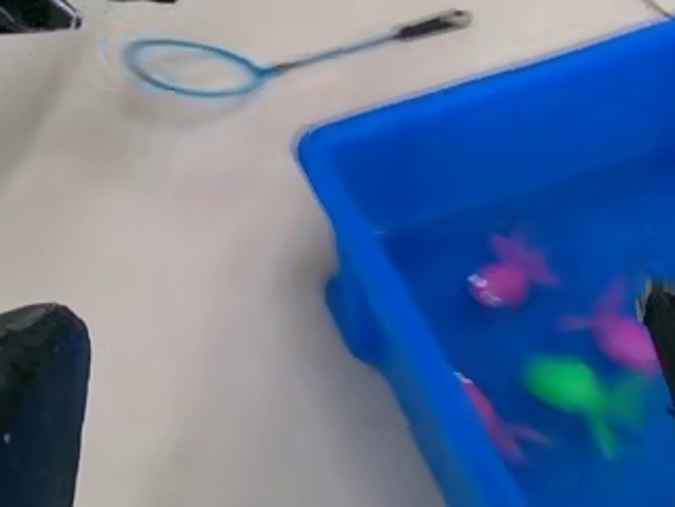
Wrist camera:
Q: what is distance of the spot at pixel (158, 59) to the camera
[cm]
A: approx. 47.2 cm
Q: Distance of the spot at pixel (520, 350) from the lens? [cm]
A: approx. 28.7 cm
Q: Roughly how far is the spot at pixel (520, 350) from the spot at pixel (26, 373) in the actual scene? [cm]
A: approx. 23.4 cm
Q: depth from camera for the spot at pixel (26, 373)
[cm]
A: approx. 7.3 cm
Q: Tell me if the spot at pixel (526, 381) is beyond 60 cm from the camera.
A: no
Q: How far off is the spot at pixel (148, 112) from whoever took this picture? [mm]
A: approx. 442 mm
